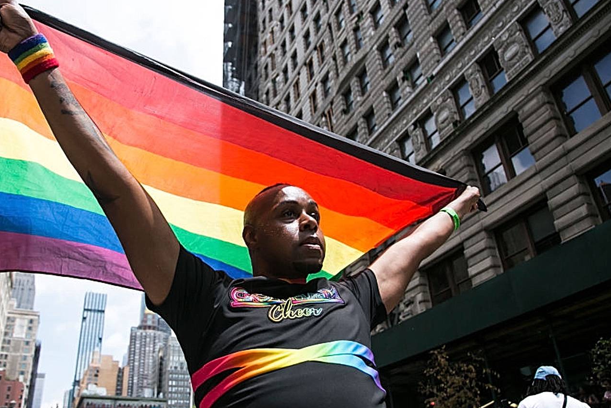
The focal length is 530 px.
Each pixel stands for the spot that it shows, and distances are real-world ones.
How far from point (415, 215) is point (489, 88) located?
657 inches

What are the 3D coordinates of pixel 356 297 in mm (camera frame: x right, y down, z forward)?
(212, 395, 2250)

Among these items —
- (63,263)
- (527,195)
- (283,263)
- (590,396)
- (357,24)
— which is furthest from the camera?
(357,24)

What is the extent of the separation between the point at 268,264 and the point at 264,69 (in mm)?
44956

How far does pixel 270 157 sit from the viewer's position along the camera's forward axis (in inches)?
155

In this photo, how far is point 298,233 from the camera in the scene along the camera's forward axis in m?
2.16

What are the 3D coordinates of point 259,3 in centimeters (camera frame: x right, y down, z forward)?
(-441, -1920, 4995)

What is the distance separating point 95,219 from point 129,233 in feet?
5.52

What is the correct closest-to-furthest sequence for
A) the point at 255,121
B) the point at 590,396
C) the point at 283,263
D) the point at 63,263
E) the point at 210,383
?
the point at 210,383 → the point at 283,263 → the point at 63,263 → the point at 255,121 → the point at 590,396

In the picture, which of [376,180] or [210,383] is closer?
[210,383]

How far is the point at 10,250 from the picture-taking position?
306 centimetres

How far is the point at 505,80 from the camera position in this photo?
1859 centimetres

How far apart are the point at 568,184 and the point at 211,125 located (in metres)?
14.1

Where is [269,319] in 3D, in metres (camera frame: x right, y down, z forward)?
(-0.13, 0.41, 1.87)

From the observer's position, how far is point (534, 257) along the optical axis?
1315cm

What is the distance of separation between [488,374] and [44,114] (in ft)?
50.5

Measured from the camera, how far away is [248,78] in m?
51.3

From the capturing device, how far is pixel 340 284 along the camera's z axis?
2338 millimetres

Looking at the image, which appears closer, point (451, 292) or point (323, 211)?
point (323, 211)

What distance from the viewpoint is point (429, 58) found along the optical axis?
74.2 feet

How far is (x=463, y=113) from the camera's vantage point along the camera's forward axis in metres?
20.6

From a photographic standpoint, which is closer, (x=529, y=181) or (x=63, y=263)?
(x=63, y=263)

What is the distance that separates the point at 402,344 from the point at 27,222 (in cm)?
1548
